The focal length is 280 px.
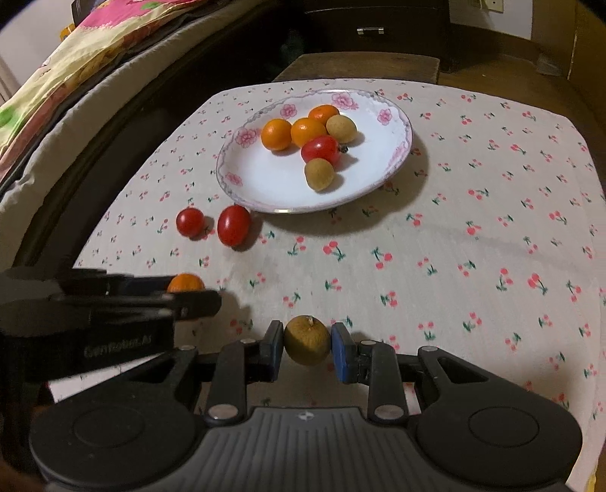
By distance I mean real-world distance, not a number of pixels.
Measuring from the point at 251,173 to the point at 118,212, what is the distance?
0.210 metres

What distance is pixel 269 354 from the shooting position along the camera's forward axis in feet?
0.338

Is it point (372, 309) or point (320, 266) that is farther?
point (320, 266)

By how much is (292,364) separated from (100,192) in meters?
0.398

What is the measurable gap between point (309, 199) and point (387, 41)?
927mm

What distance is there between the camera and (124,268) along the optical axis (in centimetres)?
27.0

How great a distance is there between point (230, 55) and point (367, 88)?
18.82 inches

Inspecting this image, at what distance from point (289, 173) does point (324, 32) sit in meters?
0.910

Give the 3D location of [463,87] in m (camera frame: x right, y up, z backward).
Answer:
(0.536, 0.599, -0.711)

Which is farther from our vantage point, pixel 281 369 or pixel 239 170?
pixel 239 170

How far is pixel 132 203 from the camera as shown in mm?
323

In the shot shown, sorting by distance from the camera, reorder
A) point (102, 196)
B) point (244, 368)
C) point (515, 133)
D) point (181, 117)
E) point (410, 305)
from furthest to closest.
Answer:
point (181, 117), point (102, 196), point (515, 133), point (410, 305), point (244, 368)

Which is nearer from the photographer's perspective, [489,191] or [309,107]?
[489,191]

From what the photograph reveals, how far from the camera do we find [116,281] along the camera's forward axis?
16.5 centimetres

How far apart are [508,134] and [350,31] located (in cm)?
85.7

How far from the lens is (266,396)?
177 mm

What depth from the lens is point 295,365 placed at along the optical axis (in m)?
0.184

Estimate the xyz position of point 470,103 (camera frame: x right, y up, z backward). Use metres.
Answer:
(0.201, 0.195, -0.259)

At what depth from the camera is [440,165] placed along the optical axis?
23.1 cm

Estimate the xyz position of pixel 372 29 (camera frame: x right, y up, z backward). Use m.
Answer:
(0.232, 0.815, -0.709)

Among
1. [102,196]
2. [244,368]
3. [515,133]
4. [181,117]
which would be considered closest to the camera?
[244,368]

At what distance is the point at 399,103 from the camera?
0.289 m

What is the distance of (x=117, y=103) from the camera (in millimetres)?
338
